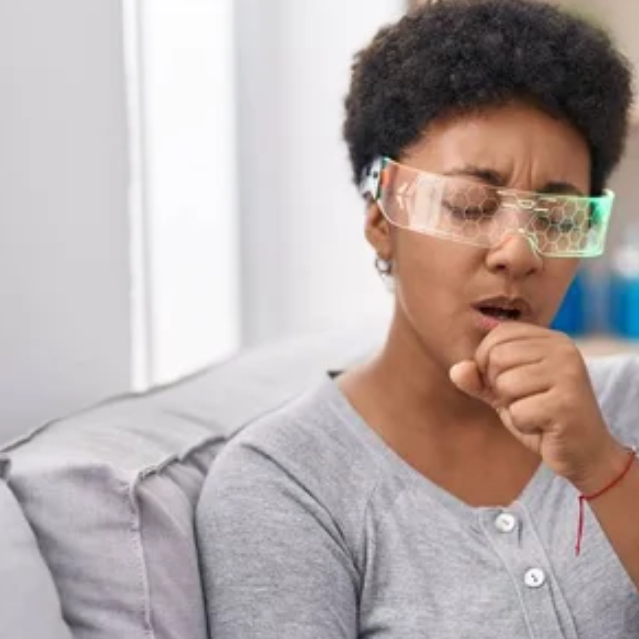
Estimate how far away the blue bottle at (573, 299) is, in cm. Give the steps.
Edges: (584, 268), (556, 330)
True span ≈ 14.0 cm
Span in the image = √((584 − 556)² + (330 − 268)²) = 68 px
Focal length ≈ 1670 px
Distance from the camera = focal length × true span ÷ span in the image = 1670 × 14.0 ÷ 68 = 343.8 cm
